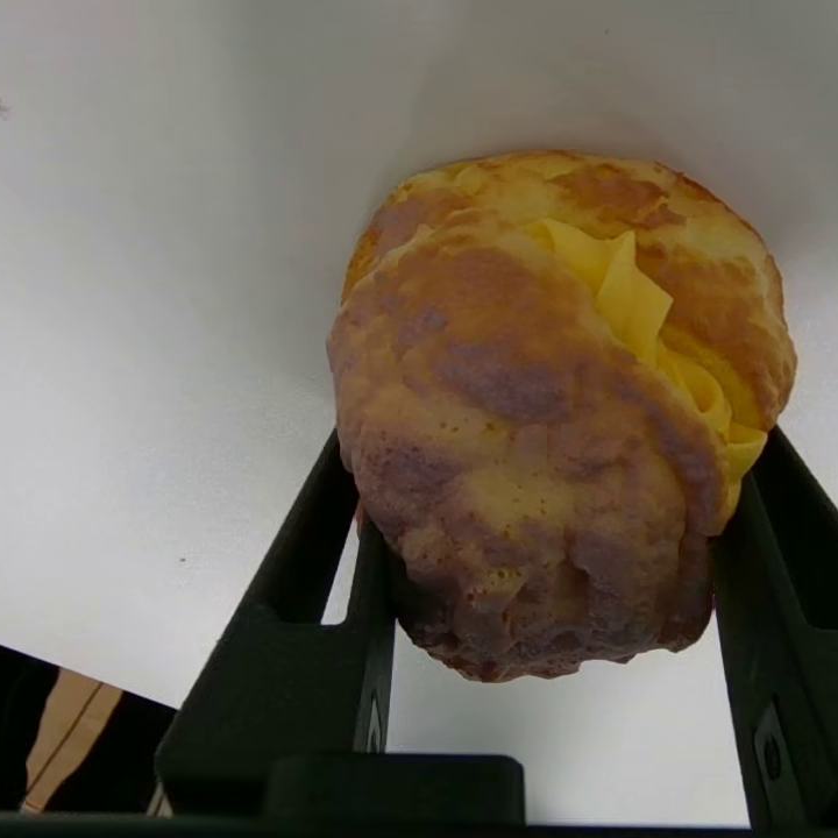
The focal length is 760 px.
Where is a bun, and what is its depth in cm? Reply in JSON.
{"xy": [562, 362], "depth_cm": 8.7}
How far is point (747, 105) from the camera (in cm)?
10.1
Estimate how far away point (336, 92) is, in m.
0.106
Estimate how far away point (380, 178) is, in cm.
11.5
